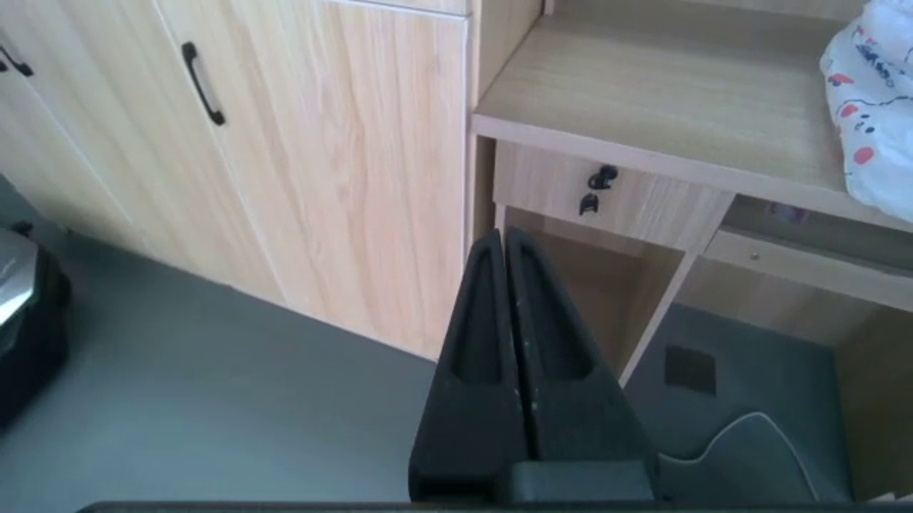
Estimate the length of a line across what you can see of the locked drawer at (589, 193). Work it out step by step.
Real span ≈ 25.5 cm
Edges: (496, 171), (715, 223)
Span in pixels = √((715 − 496)² + (223 − 171)²) = 225 px
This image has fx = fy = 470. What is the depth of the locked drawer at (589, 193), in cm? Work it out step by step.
Depth = focal length × real span ÷ span in pixels = 470 × 25.5 ÷ 225 = 53.3 cm
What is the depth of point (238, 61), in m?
0.57
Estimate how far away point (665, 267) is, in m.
0.69
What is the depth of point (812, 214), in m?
0.53
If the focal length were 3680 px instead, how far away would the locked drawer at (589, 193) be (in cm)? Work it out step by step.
Depth = focal length × real span ÷ span in pixels = 3680 × 25.5 ÷ 225 = 417.1 cm
